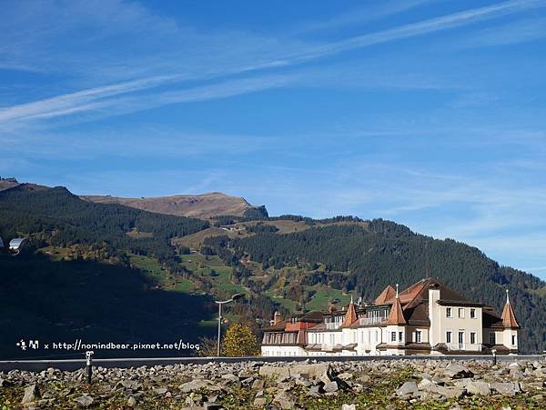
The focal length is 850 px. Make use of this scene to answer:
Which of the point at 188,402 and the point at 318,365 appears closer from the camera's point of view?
the point at 188,402

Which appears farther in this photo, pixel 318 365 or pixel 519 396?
pixel 318 365

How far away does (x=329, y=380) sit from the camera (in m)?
38.2

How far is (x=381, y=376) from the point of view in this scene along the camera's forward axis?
44.3 m

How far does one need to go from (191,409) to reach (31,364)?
78.9ft

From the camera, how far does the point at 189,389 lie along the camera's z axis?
3894 cm

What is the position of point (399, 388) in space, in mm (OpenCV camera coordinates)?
(5280, 7645, 35500)

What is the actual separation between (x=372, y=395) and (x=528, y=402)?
6.44 metres

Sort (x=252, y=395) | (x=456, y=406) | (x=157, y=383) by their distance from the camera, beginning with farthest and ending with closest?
1. (x=157, y=383)
2. (x=252, y=395)
3. (x=456, y=406)

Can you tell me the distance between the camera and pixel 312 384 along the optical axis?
37.1 meters

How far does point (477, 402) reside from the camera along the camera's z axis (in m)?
32.3

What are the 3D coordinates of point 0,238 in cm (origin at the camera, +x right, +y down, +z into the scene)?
(-1096, 135, 3431)

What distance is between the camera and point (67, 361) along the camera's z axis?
5316cm

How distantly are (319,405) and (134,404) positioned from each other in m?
7.88

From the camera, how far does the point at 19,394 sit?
1565 inches

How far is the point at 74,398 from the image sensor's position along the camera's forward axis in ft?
122

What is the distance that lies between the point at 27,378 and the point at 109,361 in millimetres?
9839

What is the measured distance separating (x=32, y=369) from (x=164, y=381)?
34.9 feet

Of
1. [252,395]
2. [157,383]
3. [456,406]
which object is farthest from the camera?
[157,383]

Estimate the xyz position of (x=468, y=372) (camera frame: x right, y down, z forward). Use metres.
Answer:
(9.78, 8.39, 42.75)

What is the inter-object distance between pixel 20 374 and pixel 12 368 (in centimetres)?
322

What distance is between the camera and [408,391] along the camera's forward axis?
34.5 metres

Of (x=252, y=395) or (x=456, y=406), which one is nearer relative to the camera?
(x=456, y=406)
